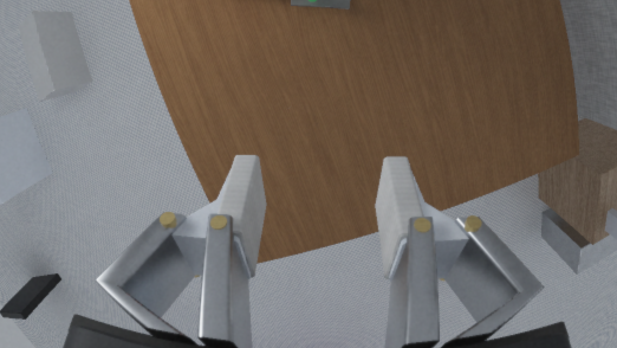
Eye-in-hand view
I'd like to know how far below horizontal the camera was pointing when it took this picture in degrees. 67
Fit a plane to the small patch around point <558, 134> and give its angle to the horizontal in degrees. 0
